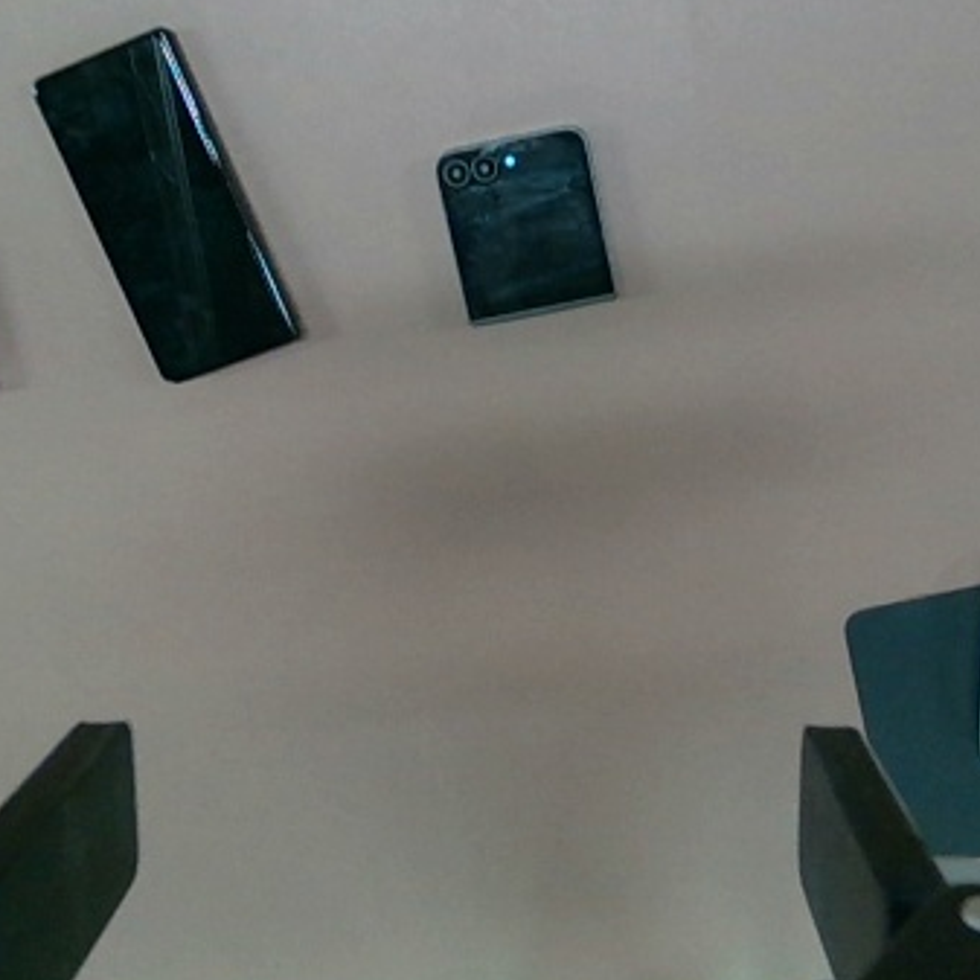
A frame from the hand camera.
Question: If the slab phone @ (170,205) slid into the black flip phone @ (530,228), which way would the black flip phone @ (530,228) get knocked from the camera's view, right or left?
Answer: Right

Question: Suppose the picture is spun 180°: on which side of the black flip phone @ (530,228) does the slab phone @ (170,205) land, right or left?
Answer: Right

